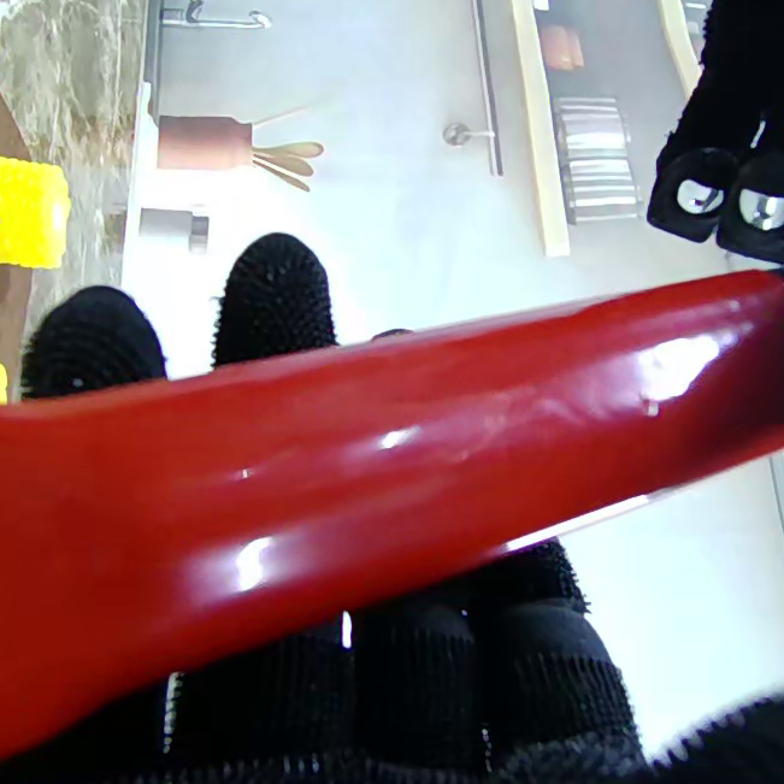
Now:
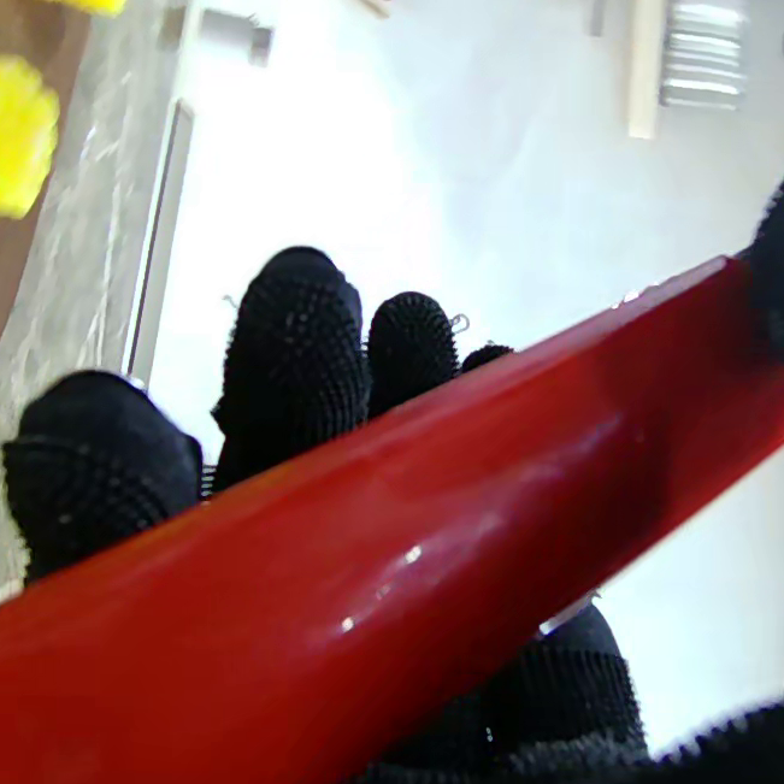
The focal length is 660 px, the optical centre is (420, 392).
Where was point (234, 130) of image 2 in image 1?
[181, 312]
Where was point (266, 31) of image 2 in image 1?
[203, 219]
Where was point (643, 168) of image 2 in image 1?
[567, 281]
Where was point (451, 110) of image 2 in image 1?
[381, 260]
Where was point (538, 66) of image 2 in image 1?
[454, 209]
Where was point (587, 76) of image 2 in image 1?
[499, 210]
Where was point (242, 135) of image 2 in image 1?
[189, 315]
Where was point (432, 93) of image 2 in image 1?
[361, 248]
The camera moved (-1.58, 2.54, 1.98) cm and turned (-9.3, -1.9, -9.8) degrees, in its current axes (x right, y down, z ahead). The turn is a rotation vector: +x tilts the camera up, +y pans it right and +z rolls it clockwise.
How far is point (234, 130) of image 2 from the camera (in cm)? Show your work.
In image 1: (181, 312)
Lens distortion: small
With the camera's turn undone = (181, 312) rotated by (9.3, 1.9, 9.8) degrees = (224, 163)
Shift in y = 163 - 130 = 33 px
Pixels from centre = 163 - 392 = -229 px
Depth = (focal length * move down - pixels from centre * move ahead) / shift = (660 * 2.54 - (-229) * 1.98) / 33 = (1676.4 - (-453.42)) / 33 = 2129.82 / 33 = 64.5 cm
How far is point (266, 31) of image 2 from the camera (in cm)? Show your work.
In image 1: (203, 219)
Lens distortion: small
With the camera's turn undone = (203, 219) rotated by (9.3, 1.9, 9.8) degrees = (258, 66)
Shift in y = 66 - 31 = 35 px
Pixels from centre = 66 - 392 = -326 px
Depth = (focal length * move down - pixels from centre * move ahead) / shift = (660 * 2.54 - (-326) * 1.98) / 35 = (1676.4 - (-645.48)) / 35 = 2321.88 / 35 = 66.3 cm
